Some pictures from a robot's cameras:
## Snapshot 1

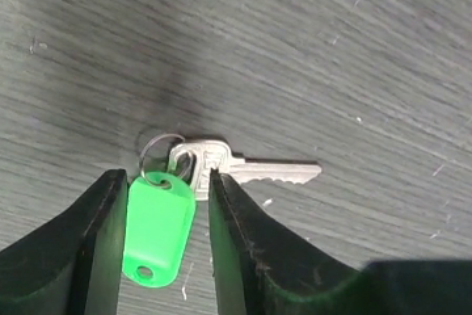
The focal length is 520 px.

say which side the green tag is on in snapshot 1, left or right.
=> left
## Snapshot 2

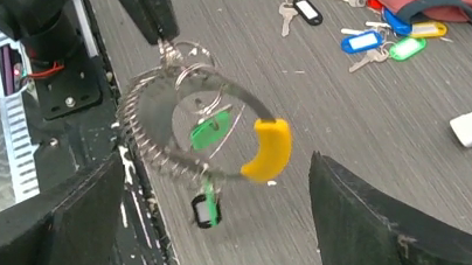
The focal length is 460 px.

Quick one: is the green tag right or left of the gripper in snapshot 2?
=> right
